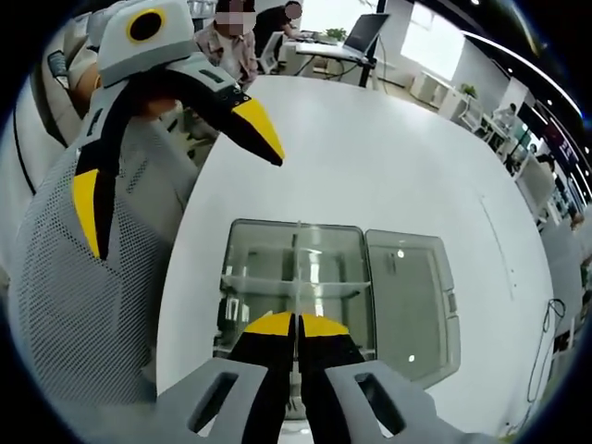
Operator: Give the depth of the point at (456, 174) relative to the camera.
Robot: 0.327 m
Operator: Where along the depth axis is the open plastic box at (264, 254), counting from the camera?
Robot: 0.194 m
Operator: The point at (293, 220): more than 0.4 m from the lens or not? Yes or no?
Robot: no
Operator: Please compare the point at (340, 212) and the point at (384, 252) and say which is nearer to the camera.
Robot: the point at (384, 252)
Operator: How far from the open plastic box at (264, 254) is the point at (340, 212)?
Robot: 0.104 m
